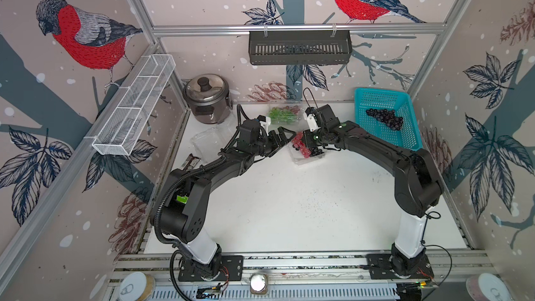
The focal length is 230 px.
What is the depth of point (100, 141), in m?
0.659
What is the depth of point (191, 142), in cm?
107.6
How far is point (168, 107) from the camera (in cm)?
113.8
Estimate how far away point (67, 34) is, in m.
0.613
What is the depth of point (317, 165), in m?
1.002
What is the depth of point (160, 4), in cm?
89.6
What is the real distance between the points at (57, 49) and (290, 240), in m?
0.886
